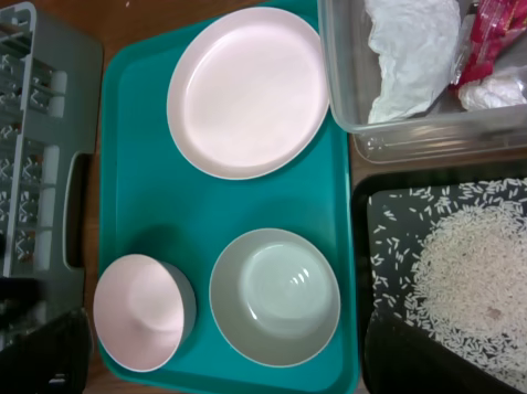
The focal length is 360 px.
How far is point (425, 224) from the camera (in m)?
0.310
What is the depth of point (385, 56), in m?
0.306
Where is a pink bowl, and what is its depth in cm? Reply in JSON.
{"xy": [145, 298], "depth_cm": 41.9}
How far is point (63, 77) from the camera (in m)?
0.450
